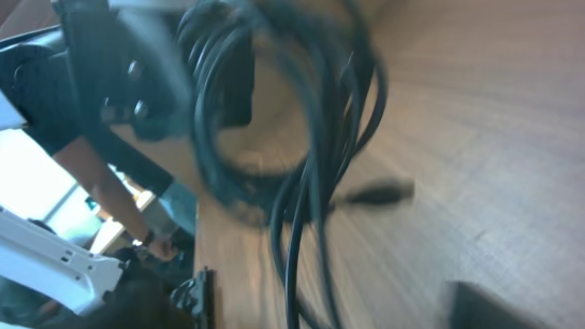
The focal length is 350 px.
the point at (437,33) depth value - 60.7 centimeters
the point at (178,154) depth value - 93.3 centimeters
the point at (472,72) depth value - 47.0 centimeters
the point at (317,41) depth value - 11.0 centimeters
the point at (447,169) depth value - 39.3 centimeters
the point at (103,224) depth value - 245.7 centimeters
